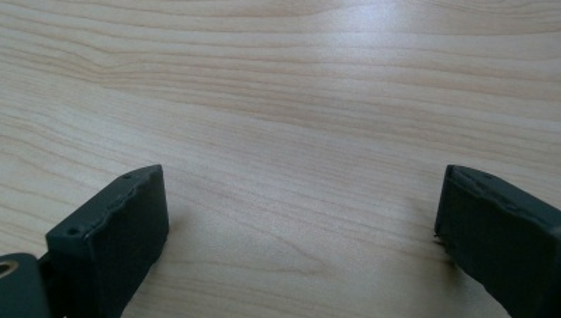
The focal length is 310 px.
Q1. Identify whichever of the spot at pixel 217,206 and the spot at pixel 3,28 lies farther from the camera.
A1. spot at pixel 3,28

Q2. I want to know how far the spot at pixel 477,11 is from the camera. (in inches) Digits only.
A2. 5.9

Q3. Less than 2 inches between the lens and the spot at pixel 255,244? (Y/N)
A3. N.

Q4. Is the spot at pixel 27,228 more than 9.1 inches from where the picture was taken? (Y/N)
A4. N.

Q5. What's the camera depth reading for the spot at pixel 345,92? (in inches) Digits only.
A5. 5.0

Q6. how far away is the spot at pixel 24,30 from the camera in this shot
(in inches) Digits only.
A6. 5.6

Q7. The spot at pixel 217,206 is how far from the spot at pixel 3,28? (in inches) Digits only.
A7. 5.5

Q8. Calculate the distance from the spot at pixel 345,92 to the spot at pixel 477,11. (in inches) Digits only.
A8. 3.4

